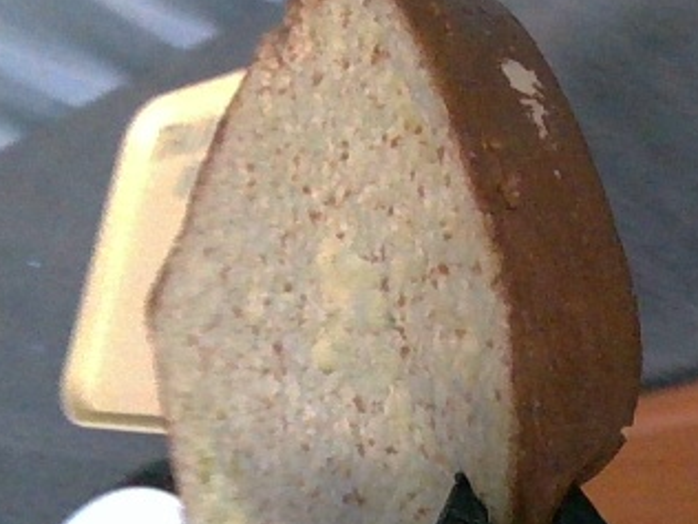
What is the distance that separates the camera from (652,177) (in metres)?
0.340

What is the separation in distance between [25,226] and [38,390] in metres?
0.148

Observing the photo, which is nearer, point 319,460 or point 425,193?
point 425,193

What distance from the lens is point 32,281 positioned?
0.657 meters

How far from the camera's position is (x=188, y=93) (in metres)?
0.583

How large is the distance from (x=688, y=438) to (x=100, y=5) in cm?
47.7

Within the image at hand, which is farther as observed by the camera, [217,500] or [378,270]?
[217,500]

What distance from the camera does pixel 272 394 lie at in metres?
0.146

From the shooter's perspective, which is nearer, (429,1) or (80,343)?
(429,1)

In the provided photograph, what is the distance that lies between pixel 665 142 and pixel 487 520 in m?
0.289

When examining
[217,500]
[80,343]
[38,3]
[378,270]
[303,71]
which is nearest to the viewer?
[378,270]

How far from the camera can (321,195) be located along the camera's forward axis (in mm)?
132

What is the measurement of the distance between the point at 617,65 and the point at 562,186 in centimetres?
29.1

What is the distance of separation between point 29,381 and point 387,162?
0.555m

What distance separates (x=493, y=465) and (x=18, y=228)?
2.177ft

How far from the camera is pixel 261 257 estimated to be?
0.151 meters

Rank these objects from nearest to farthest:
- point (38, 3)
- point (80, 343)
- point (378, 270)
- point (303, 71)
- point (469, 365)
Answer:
point (469, 365), point (378, 270), point (303, 71), point (80, 343), point (38, 3)

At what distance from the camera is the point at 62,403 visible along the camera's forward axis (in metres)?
0.579

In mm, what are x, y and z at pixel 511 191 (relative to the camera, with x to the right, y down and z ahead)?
(18, -8, 97)

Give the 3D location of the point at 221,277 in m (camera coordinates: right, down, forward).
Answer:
(-0.023, 0.003, 0.167)

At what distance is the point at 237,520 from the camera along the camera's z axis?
0.514 ft

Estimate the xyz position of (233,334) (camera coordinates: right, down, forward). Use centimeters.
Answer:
(-2.0, 1.3, 16.1)

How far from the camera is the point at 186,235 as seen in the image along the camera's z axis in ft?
0.603
